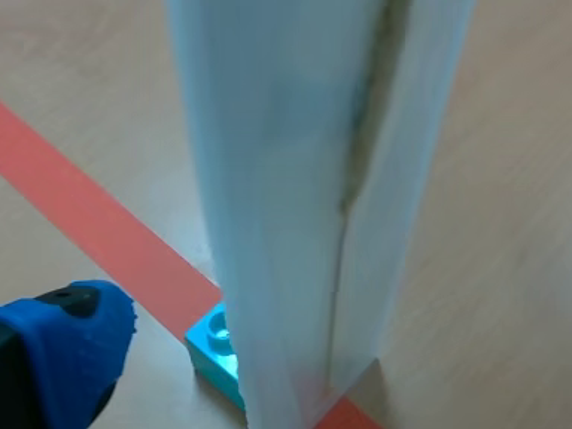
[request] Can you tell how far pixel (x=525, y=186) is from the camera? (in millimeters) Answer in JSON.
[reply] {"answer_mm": 192}
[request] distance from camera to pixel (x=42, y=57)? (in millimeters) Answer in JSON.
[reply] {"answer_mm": 228}
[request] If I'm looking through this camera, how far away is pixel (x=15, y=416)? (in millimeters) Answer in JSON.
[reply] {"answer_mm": 83}
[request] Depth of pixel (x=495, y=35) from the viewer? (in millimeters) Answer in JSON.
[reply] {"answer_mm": 238}
